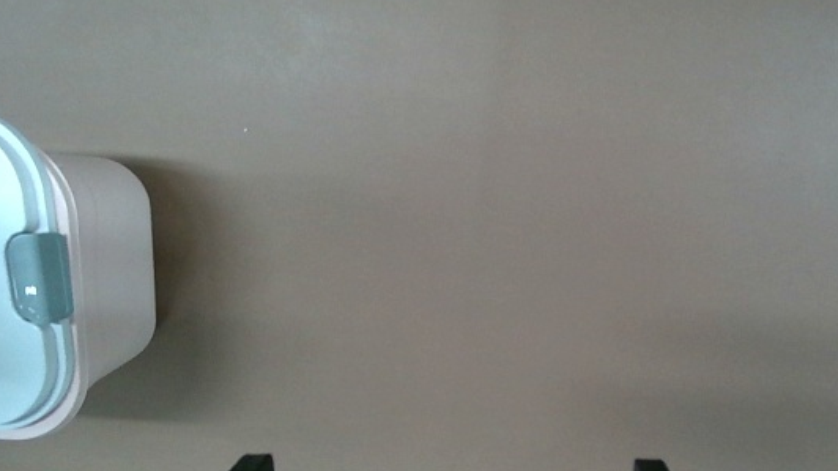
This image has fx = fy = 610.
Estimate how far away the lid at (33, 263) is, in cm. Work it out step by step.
Real span ≈ 19.2 cm
Edges: (33, 147), (33, 421)
Span in the image = 421 − 147 = 274 px
Distance from the camera = focal length × real span ÷ span in the image = 610 × 19.2 ÷ 274 = 42.7 cm
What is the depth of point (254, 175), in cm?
56.8
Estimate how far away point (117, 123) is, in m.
0.569
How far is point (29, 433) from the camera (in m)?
0.433
